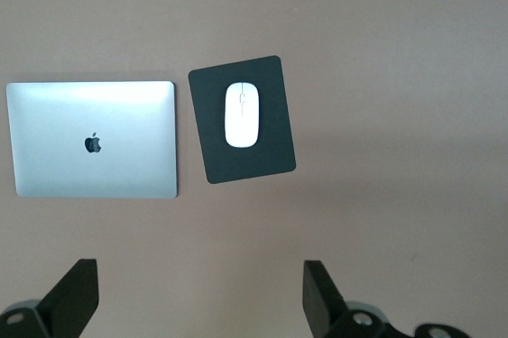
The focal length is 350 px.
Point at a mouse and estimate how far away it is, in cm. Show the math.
Position in the image: (242, 96)
Edge pixels: (242, 82), (242, 147)
Span in pixels = 147 - 82 = 65 px
Physical span ≈ 11.1 cm
Distance from the camera = focal length · physical span / span in pixels = 350 · 11.1 / 65 = 59.8 cm
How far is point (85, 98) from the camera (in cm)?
61.2
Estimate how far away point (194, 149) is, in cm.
62.7
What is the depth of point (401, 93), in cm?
60.3
